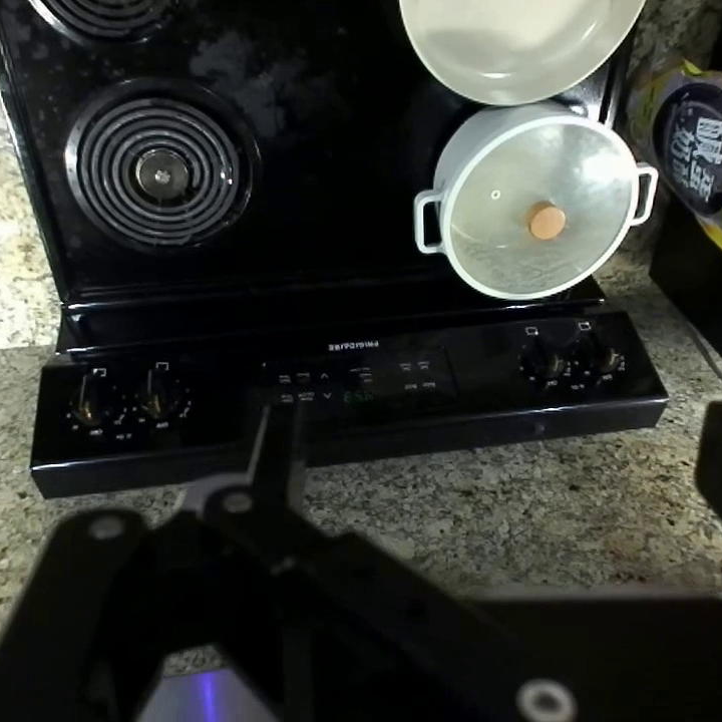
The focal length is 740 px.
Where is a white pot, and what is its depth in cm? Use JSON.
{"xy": [530, 158], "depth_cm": 86.0}
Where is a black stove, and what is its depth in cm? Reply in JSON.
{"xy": [232, 123], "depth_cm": 85.3}
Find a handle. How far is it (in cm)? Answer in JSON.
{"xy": [647, 171], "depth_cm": 89.3}
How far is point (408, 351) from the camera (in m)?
0.963
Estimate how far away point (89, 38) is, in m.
0.774
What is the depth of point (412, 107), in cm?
87.7
